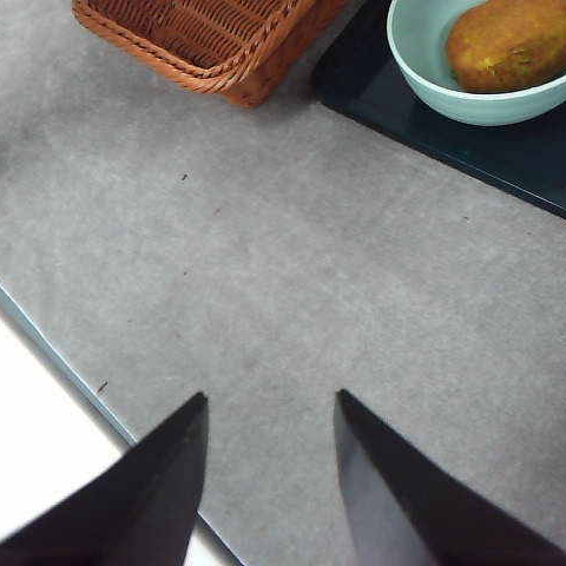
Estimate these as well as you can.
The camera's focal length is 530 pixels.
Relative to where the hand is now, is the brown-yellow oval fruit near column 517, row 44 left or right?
right

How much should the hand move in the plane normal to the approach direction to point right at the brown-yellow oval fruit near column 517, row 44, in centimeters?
13.5 centimeters to the right, then 8.7 centimeters up

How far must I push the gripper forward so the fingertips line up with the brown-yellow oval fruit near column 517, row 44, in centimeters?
21.4 centimeters

